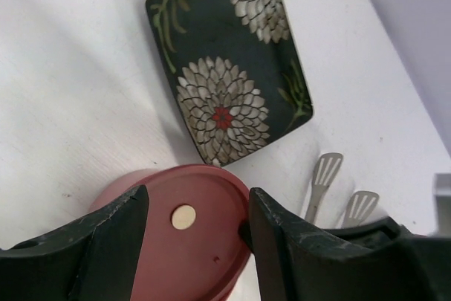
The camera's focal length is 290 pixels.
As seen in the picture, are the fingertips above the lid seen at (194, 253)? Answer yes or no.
Yes.
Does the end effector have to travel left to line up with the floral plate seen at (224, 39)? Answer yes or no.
No.
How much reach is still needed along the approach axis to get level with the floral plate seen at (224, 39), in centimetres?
About 24.9 cm.
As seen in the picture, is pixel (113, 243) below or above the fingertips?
Below.
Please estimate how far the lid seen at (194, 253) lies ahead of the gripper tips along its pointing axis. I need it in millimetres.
About 18 mm.
